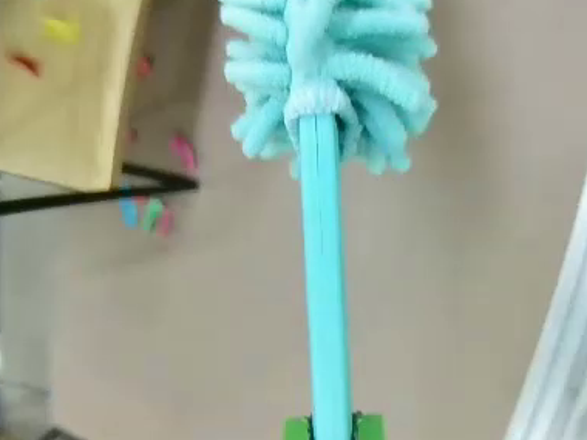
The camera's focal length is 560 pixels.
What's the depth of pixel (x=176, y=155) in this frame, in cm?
62.9
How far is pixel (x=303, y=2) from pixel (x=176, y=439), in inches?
25.8
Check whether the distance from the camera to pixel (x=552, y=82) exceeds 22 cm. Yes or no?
Yes.
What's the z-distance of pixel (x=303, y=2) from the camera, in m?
0.132
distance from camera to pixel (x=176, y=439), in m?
0.674
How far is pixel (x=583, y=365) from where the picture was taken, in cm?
62.4
